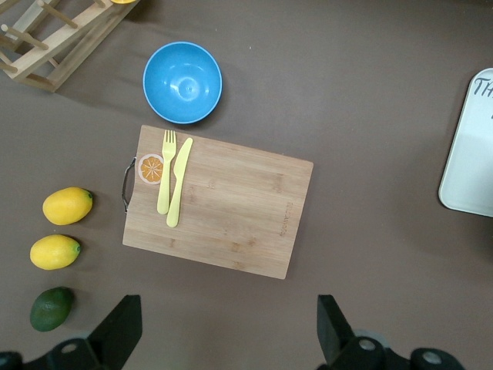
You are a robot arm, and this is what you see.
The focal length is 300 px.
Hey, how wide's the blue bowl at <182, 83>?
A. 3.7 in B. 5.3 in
B. 5.3 in

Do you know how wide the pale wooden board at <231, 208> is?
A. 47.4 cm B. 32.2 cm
B. 32.2 cm

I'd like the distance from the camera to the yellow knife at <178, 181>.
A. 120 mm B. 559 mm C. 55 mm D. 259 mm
B. 559 mm

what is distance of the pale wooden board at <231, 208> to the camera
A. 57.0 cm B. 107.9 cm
A. 57.0 cm

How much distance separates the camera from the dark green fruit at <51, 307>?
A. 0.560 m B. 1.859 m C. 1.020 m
A. 0.560 m

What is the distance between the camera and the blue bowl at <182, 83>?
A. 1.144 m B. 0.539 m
B. 0.539 m

